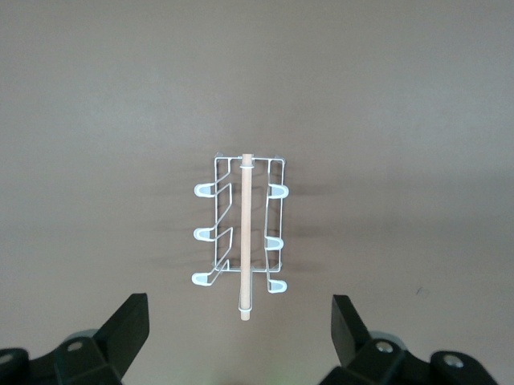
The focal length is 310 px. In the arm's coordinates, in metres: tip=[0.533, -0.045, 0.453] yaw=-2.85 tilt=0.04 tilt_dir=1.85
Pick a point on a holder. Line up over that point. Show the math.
Holder: pixel (246, 241)
Going straight down, the gripper lands at: (254, 198)
Offset right in the picture ≈ -0.009 m
Offset up in the picture ≈ -0.037 m
Picture right, in the arm's axes = (cos(yaw), sin(yaw)) = (cos(-2.85), sin(-2.85)) = (-0.958, -0.287)
Picture up, in the arm's axes = (-sin(yaw), cos(yaw)) = (0.287, -0.958)
Move = offset right × picture right + offset up × picture up = -0.009 × (-0.958, -0.287) + (-0.037) × (0.287, -0.958) = (-0.002, 0.038) m
Goal = tip + move = (0.533, -0.045) + (-0.002, 0.038) = (0.531, -0.007) m
Length of the move = √((-0.002)² + 0.038²) = 0.038 m
Lined up before moving (within 0.02 m)? 0.038 ≥ 0.02, so no
